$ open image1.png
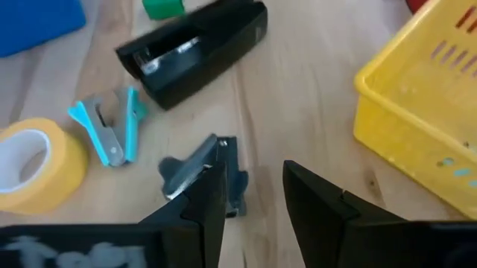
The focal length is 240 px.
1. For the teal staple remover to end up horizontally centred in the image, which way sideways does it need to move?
right
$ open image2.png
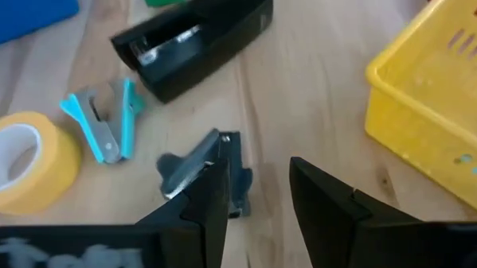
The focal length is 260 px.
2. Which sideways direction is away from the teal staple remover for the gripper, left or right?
right
